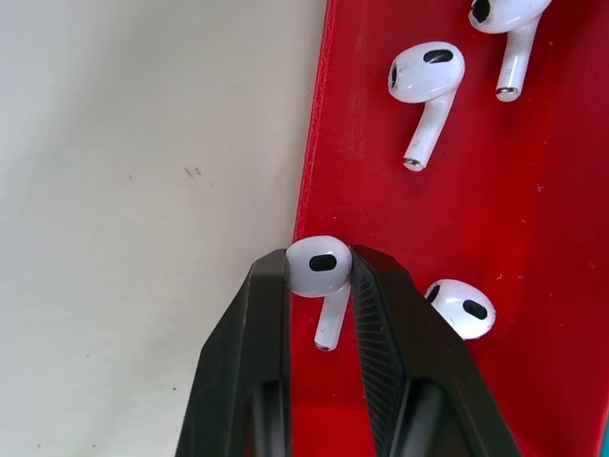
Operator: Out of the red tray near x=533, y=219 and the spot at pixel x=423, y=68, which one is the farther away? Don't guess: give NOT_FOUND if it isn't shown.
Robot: the red tray near x=533, y=219
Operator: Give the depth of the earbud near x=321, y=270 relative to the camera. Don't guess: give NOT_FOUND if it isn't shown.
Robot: 9.5 cm
